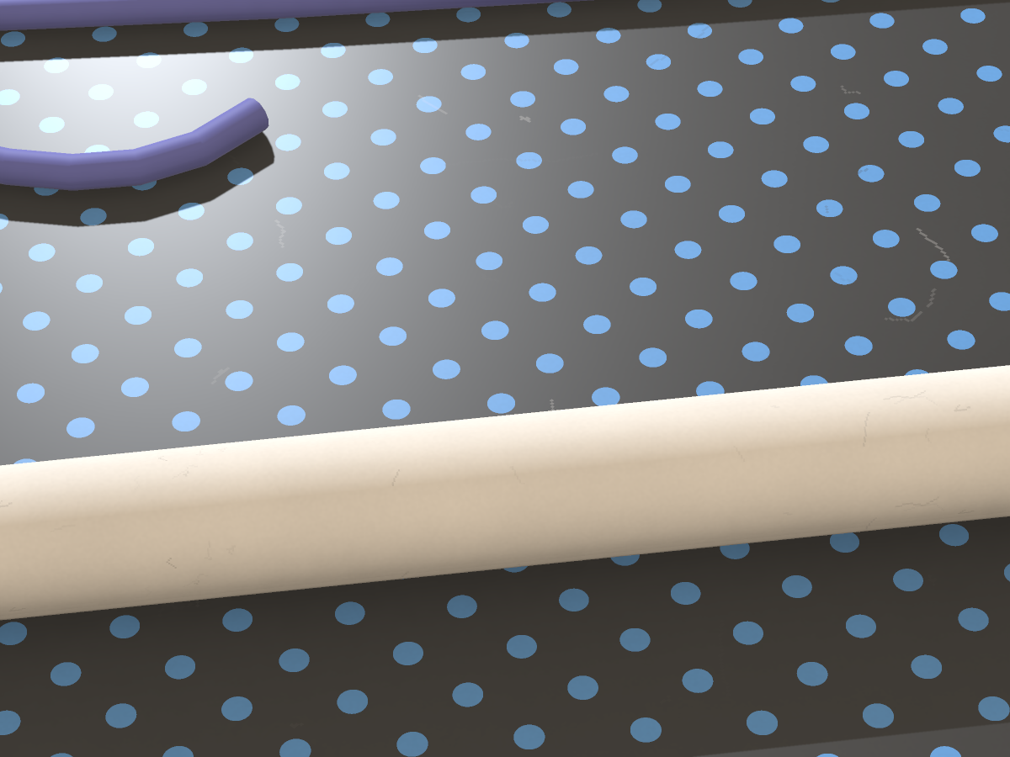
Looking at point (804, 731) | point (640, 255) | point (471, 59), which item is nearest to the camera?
point (804, 731)

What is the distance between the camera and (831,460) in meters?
0.46

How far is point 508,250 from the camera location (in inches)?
20.69

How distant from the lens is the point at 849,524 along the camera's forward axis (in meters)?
0.46

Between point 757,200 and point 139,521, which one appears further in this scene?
point 757,200

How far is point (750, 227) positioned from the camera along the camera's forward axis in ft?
1.73

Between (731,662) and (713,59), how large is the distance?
15.2 centimetres

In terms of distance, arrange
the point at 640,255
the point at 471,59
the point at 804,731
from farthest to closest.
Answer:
the point at 471,59 → the point at 640,255 → the point at 804,731

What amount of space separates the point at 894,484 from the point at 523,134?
0.12 metres

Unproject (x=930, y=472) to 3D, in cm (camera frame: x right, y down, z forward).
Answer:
(6.8, 1.5, 45.8)

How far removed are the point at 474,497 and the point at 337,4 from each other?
0.504 feet

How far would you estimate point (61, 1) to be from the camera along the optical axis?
0.57 m

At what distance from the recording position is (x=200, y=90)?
560mm

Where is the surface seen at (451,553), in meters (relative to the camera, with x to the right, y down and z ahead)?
(-0.009, 0.028, 0.455)

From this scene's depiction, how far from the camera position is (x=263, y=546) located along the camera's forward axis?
45.1 cm

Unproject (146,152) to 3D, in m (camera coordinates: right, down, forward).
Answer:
(-0.067, -0.042, 0.537)

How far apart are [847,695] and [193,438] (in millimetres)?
122

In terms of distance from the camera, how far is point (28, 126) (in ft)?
1.81

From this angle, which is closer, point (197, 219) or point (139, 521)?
point (139, 521)

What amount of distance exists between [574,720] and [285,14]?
0.607 feet

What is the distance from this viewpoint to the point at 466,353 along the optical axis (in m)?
0.51

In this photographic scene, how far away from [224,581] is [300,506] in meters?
0.02

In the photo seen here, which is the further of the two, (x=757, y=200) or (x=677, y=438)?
(x=757, y=200)
